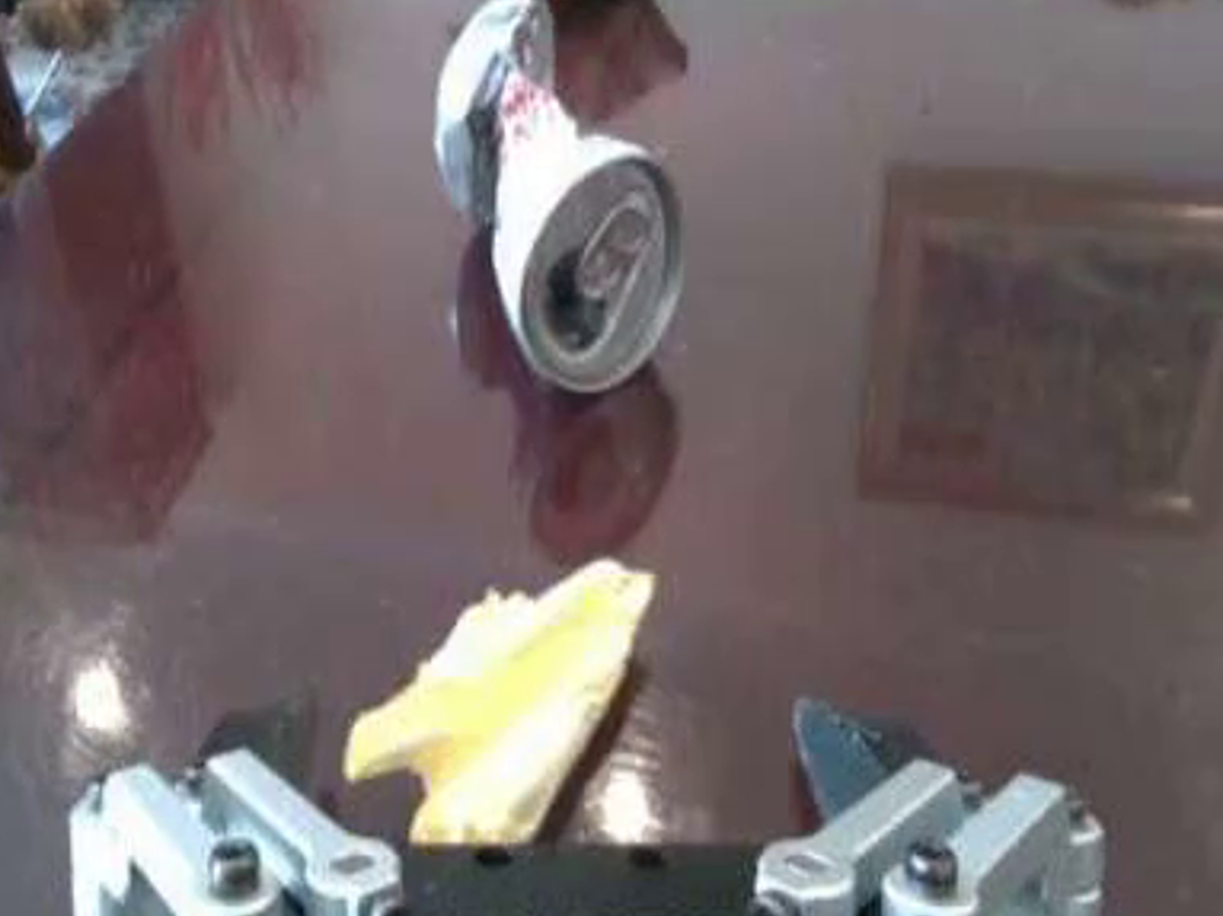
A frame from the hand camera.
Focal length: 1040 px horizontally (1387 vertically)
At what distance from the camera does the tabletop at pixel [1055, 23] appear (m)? 0.445 metres
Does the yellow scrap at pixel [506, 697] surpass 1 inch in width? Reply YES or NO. YES
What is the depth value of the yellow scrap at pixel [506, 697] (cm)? 22.1 centimetres
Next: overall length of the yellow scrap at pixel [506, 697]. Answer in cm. 6.9 centimetres
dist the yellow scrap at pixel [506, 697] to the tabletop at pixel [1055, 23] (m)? 0.367 metres
